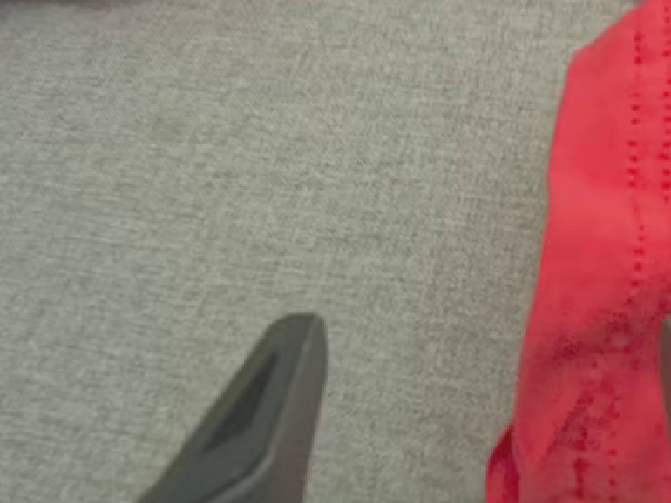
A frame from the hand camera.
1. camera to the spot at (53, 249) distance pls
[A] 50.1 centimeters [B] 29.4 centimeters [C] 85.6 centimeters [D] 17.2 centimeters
D
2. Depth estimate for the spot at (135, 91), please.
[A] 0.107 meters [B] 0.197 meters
B
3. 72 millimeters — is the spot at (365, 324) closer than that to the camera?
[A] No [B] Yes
A
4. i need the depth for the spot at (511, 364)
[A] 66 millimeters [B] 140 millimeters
B
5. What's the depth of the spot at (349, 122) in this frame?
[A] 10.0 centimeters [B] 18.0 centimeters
B
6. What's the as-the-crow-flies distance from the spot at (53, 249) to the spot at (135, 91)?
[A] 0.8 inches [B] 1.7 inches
B
